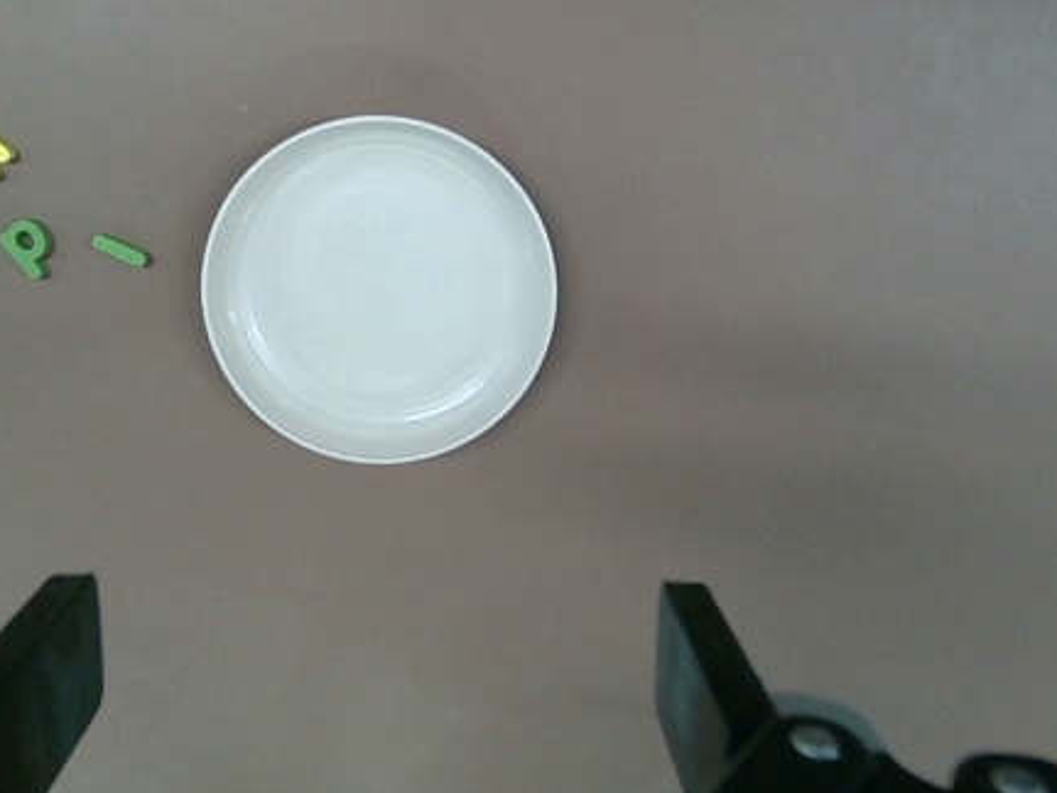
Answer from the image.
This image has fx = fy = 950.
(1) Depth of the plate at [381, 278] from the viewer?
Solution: 0.550 meters
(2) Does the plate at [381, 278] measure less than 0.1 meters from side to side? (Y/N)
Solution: N
